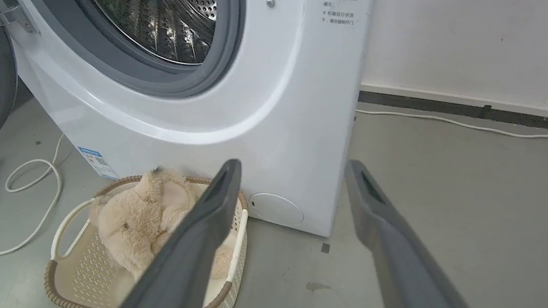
Give the depth of the spot at <208, 174> relative to the camera.
=> Roughly 49.9 centimeters
the spot at <30, 78> further than 100 centimeters from cam
=> No
Estimate the true distance between the spot at <115, 50> and the spot at <292, 12>.
=> Roughly 33.7 centimeters
Kindly provide the distance between the spot at <30, 78> and the spot at <192, 94>.
=> Roughly 33.0 centimeters
camera to the spot at <192, 94> distance pls
=> Roughly 39.8 centimeters
depth check: the spot at <268, 179> vs the spot at <285, 223>, which is farther
=> The spot at <285, 223>
